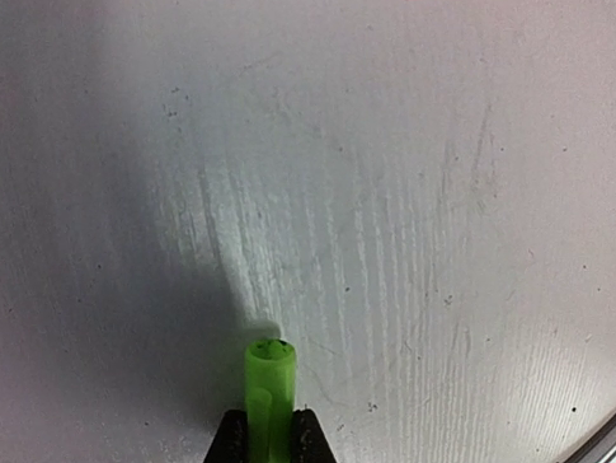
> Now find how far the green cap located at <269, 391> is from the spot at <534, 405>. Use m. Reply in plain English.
About 0.131 m apart.
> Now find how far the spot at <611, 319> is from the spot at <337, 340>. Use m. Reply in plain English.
About 0.156 m apart.
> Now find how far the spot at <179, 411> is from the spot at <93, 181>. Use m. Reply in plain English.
About 0.055 m apart.
